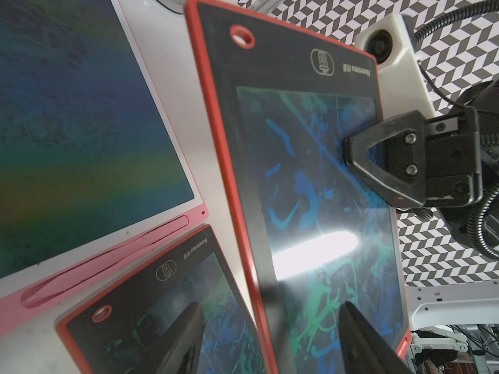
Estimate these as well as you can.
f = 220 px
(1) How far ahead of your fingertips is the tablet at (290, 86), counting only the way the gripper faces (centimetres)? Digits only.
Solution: 5.1
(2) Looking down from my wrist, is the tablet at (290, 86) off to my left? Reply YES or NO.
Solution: NO.
